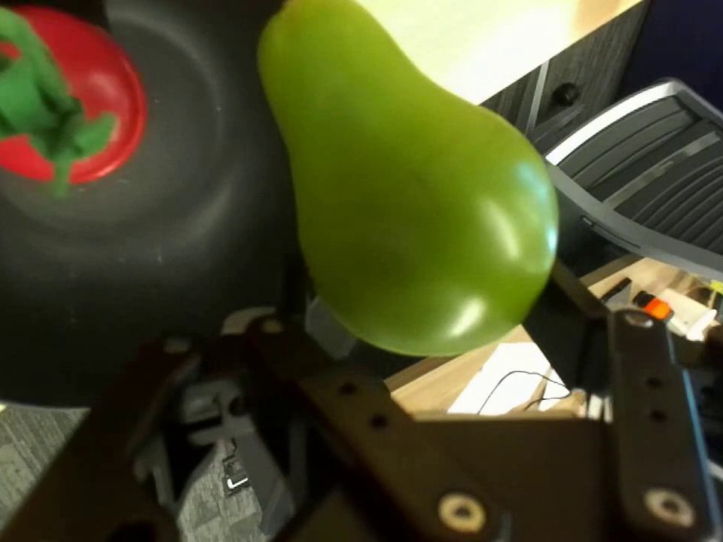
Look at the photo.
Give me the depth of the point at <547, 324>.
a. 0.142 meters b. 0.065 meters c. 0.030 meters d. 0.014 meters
a.
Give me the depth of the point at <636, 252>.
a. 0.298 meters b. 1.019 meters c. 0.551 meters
b.
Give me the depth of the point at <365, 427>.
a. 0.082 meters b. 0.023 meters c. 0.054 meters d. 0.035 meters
a.
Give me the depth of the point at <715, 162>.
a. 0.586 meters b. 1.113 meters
b.
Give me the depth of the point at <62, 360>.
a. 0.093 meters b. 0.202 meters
b.
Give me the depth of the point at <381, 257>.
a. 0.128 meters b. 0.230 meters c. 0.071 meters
a.
